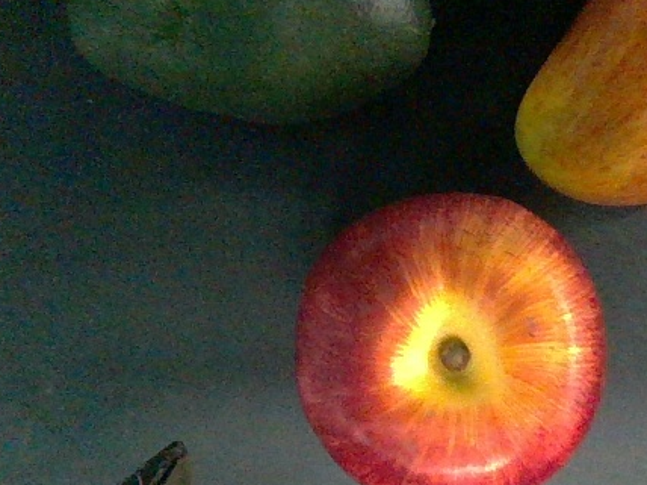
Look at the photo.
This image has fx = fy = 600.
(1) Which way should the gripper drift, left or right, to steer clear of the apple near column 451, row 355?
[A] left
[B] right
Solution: [A] left
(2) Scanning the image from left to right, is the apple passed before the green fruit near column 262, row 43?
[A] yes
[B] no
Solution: [B] no
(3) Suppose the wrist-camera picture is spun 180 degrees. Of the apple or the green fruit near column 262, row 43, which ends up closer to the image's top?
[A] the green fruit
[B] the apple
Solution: [B] the apple
